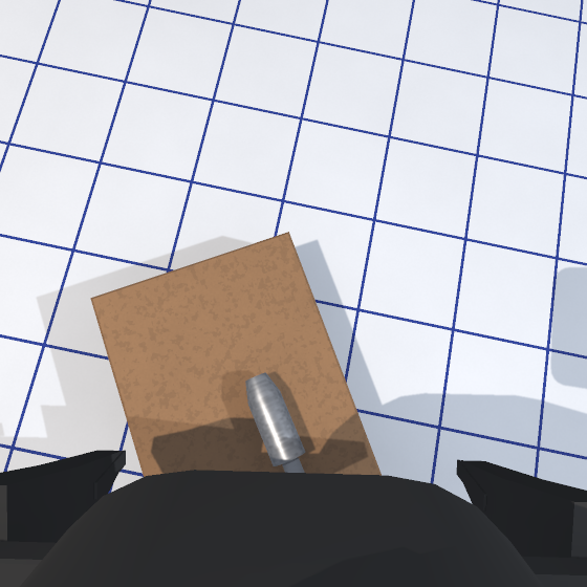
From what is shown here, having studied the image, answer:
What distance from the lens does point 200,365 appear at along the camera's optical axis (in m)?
0.18

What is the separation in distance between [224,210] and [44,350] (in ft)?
0.28

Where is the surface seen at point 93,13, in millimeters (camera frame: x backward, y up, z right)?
(-232, 120, -86)

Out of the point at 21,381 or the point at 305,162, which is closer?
the point at 21,381

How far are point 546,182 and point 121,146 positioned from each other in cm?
17.6

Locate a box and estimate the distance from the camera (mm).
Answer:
(210,355), 178 mm

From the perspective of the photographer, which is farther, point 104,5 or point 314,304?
point 104,5

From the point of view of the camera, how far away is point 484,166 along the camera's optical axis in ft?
0.74

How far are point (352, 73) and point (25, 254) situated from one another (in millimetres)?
153

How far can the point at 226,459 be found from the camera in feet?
0.56

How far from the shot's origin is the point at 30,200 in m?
0.21

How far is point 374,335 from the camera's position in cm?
20.7

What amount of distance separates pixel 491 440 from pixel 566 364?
43mm

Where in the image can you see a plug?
(275,424)

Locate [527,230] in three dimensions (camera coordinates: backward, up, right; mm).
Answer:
(-219, 26, 95)

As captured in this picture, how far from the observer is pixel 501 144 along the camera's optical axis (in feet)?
0.74

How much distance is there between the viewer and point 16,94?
0.22m

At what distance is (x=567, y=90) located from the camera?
0.23 meters

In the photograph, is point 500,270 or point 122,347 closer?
point 122,347
